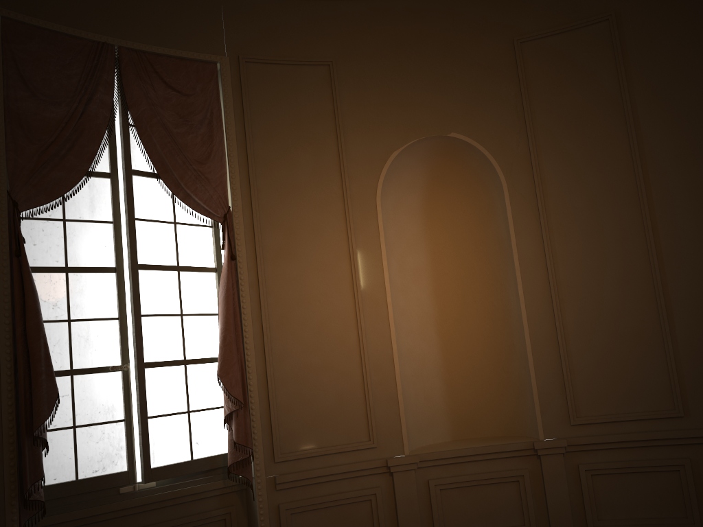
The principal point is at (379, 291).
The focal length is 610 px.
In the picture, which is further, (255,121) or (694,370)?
(255,121)

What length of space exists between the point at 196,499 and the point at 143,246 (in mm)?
1654

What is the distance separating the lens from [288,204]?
4254mm

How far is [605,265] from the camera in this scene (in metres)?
4.18

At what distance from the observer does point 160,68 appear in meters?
4.03

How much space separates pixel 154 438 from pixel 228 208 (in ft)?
5.11

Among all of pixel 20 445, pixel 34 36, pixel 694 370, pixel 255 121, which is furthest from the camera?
pixel 255 121

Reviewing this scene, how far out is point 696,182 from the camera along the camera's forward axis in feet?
13.1

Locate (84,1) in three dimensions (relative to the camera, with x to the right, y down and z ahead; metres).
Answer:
(-1.85, -1.82, 3.82)

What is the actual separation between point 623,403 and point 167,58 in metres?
3.83

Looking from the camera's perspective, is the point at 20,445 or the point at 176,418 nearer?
the point at 20,445

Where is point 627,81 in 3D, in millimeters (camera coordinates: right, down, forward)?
(1713, -1456, 4215)

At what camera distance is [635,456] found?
402cm

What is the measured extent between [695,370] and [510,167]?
184 centimetres

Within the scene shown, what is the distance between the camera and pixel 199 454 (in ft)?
12.9

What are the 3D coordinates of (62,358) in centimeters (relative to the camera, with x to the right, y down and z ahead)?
(-187, 40, 360)

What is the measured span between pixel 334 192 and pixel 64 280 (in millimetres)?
1837

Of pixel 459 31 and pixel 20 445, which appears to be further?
pixel 459 31

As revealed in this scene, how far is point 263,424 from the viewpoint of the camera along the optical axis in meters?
3.96

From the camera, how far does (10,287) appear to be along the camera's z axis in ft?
10.8

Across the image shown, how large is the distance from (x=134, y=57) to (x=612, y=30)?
3.25m

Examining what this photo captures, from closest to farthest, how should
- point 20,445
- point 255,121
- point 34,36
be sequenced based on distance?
point 20,445
point 34,36
point 255,121

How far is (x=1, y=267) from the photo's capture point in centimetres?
326
